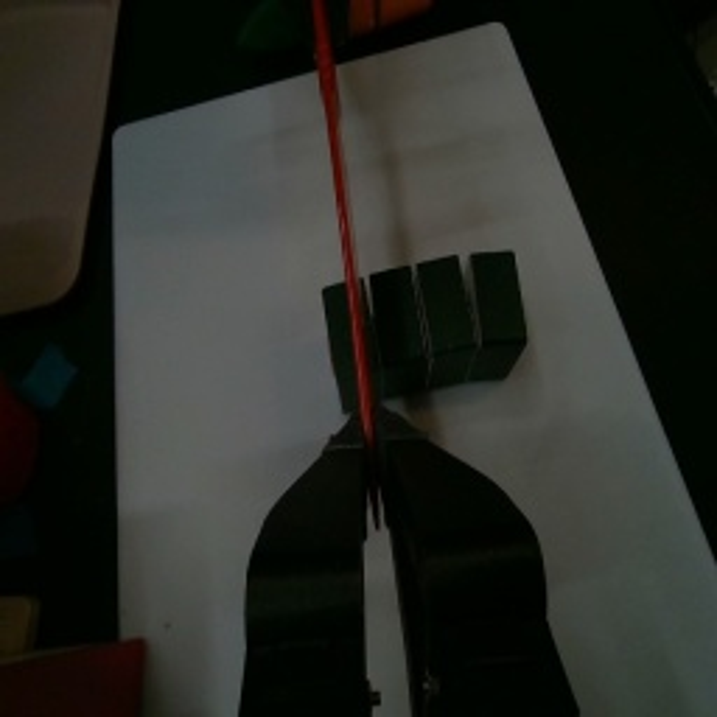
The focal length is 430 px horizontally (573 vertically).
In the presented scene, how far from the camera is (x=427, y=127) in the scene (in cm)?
25.7

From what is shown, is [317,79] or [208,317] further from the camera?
[317,79]

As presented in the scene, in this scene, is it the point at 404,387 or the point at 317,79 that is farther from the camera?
the point at 317,79

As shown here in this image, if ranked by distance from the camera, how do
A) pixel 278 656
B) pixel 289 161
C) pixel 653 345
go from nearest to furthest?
pixel 278 656 → pixel 653 345 → pixel 289 161

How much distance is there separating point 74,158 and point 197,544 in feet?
0.681

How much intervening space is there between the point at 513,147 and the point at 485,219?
4.3 centimetres

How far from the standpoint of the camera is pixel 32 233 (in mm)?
256

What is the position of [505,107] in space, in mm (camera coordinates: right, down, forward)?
(87, -113, 257)

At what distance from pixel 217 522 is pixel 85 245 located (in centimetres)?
15.1

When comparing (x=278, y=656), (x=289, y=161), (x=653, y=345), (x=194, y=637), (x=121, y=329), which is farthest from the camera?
(x=289, y=161)

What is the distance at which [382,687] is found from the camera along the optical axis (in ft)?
0.559

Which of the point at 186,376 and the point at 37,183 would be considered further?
the point at 37,183

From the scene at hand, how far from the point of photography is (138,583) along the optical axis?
0.627 ft

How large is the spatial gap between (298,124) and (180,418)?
5.91 inches

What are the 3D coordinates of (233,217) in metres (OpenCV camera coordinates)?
(-0.073, -0.062, 0.249)

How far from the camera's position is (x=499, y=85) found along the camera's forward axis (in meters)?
0.263

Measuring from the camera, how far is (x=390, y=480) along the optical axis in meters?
0.105

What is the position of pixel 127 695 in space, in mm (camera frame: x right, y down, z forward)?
(-91, 99, 167)

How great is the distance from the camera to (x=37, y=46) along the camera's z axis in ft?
1.022

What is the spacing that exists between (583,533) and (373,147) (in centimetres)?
18.9

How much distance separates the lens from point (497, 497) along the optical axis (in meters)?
0.085

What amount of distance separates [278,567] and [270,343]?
0.157 meters

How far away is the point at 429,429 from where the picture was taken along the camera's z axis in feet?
0.659
